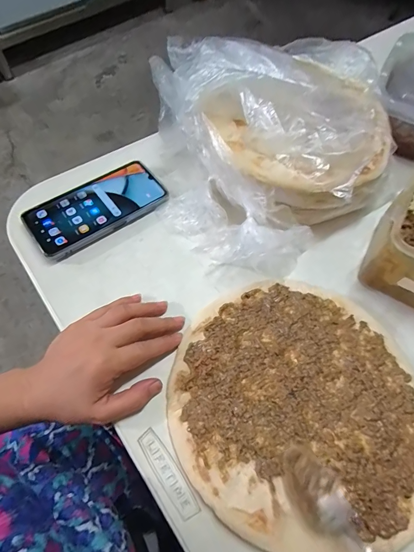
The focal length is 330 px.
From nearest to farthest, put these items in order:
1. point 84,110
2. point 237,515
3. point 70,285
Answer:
point 237,515
point 70,285
point 84,110

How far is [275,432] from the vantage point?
0.30 metres

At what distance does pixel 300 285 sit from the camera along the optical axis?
0.38 metres

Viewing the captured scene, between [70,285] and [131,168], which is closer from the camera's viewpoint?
[70,285]

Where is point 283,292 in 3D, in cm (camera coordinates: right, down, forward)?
(8.5, 1.8, 37.0)

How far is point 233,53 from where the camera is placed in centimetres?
42.4

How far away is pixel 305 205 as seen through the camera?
392 mm

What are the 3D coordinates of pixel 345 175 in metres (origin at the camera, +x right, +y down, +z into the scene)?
(0.151, -0.110, 0.366)

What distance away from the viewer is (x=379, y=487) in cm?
28.3

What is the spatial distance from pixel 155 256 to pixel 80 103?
143.4cm

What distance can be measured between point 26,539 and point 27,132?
160.9 centimetres

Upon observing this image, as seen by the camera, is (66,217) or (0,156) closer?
(66,217)

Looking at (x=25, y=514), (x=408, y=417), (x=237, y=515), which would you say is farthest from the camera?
(x=408, y=417)

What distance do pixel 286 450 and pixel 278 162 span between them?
29.5 cm

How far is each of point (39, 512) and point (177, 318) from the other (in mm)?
191

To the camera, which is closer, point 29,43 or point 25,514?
point 25,514

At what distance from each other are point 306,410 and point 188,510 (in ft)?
0.44

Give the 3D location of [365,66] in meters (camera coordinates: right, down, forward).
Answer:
(0.210, -0.279, 0.447)

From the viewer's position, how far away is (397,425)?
0.31m

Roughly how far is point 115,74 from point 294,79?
1.50 meters

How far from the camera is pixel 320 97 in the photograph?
0.41m

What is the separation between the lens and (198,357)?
1.066 ft

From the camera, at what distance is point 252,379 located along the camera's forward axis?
32.4 centimetres
